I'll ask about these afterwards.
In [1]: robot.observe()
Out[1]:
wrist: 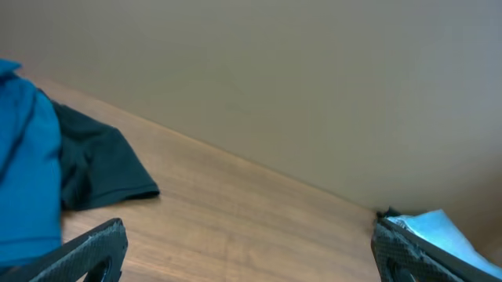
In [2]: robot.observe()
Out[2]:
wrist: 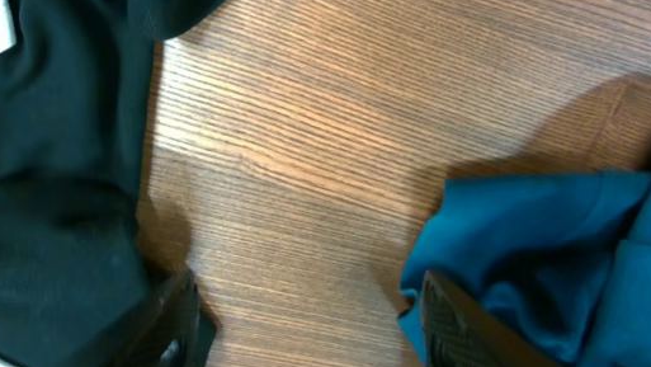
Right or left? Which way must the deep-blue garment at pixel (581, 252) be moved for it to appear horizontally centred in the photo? left
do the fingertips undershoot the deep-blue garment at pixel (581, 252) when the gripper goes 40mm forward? yes
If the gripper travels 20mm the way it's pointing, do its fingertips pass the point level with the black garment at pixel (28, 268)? no
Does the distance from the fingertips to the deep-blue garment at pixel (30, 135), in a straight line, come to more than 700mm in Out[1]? no
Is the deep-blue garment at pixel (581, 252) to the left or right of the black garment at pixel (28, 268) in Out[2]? right
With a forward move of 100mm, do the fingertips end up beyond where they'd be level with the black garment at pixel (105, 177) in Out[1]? no
